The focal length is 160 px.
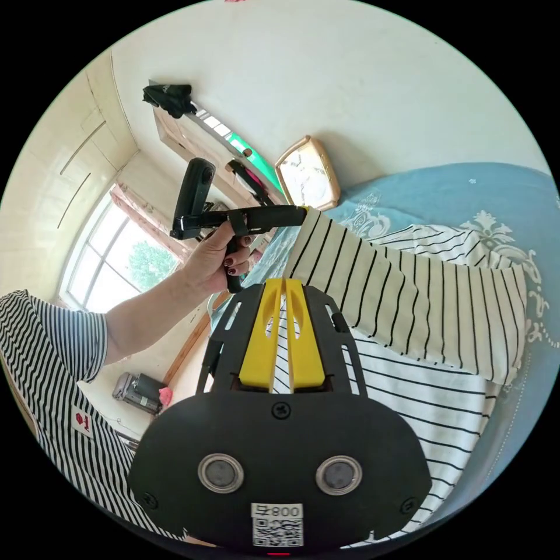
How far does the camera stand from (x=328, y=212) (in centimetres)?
77.1

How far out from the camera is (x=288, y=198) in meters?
0.997

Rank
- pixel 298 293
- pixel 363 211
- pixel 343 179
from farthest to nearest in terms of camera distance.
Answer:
1. pixel 343 179
2. pixel 363 211
3. pixel 298 293

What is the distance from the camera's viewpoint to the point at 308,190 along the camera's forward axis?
2.804 feet

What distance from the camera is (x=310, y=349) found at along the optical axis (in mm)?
71

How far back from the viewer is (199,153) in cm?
138.1

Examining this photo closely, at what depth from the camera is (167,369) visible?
3.016 meters

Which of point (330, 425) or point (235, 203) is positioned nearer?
point (330, 425)

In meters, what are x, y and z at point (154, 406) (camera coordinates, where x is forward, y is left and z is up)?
(2.267, 2.697, -2.623)

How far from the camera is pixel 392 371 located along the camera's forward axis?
0.210 metres

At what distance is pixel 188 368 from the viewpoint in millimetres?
2666

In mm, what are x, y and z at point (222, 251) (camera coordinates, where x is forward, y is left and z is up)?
(204, 76, 43)

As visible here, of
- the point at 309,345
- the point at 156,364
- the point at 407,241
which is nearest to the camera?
the point at 309,345

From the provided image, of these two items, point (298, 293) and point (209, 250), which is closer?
point (298, 293)

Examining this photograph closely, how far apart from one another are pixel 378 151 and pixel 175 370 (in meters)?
4.727

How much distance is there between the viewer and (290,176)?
2.936 feet

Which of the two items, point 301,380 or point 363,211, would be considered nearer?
point 301,380

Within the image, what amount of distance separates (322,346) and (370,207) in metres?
0.643

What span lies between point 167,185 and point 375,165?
11.732 feet

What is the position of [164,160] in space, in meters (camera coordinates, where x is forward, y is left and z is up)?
(1.905, 2.004, 2.149)

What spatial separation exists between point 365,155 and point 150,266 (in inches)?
148.85

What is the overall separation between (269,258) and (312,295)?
871mm

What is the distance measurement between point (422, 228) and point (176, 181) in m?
3.758
